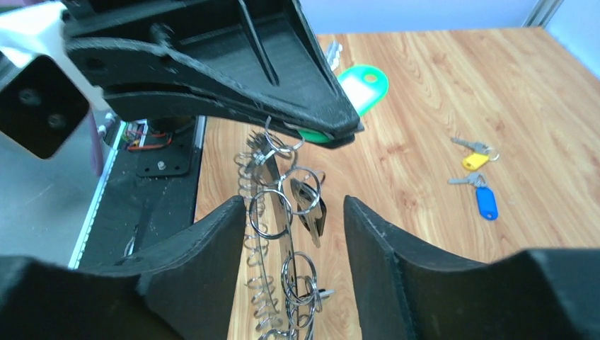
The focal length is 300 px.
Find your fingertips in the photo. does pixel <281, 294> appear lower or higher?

lower

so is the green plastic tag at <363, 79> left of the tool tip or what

no

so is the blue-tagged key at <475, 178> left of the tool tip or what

no

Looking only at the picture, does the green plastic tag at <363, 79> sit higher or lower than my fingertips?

higher

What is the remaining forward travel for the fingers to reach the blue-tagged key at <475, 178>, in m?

0.172 m

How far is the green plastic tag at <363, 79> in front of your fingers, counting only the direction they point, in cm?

3.2 cm

